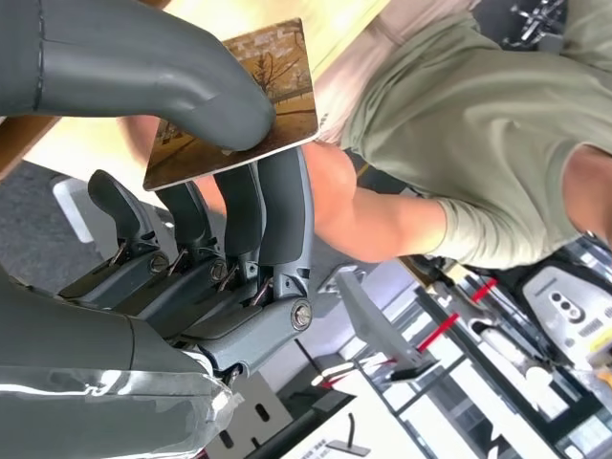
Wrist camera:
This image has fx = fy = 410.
The spot at pixel (502, 216) has a depth from the camera of 0.564 metres.
In camera coordinates, the spot at pixel (567, 136) has a depth of 0.541 metres.
The spot at pixel (537, 124) is at a depth of 0.554 metres.
The range from the camera to the spot at pixel (565, 99) is 0.540 metres.
By my estimate, the spot at pixel (528, 229) is 0.565 metres from the camera.
